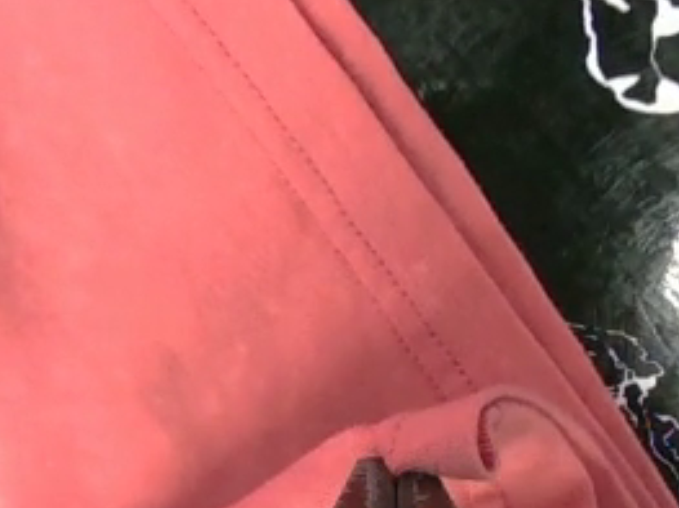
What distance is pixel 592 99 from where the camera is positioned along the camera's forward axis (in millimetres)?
170

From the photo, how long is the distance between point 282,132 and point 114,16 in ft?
0.114

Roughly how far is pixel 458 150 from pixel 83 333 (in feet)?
0.254

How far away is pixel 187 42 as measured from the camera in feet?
0.586

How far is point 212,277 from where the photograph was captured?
18.5cm

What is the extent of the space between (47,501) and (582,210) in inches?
4.57

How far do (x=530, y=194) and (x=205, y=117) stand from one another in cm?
5.8

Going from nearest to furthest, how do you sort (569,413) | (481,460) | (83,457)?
(481,460) < (569,413) < (83,457)

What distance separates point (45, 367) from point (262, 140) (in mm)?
61

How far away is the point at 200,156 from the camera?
0.182 meters

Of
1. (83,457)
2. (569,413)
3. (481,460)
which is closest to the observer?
(481,460)

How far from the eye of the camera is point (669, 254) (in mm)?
171

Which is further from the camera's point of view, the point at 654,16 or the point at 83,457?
the point at 83,457

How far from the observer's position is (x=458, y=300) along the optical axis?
175 millimetres

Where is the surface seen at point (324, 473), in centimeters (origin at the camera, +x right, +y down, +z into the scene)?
(-0.3, 3.9, 17.7)

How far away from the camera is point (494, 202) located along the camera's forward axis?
17.6 centimetres

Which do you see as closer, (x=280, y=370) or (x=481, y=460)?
(x=481, y=460)

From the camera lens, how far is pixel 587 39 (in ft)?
0.551

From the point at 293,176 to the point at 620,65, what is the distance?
5.8 centimetres

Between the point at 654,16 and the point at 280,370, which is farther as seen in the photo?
the point at 280,370

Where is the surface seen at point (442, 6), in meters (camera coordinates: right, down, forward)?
(0.017, -0.041, 0.172)

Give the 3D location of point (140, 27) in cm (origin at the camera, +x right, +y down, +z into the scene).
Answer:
(-3.4, -3.8, 18.0)

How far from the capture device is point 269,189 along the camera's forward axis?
0.180 m
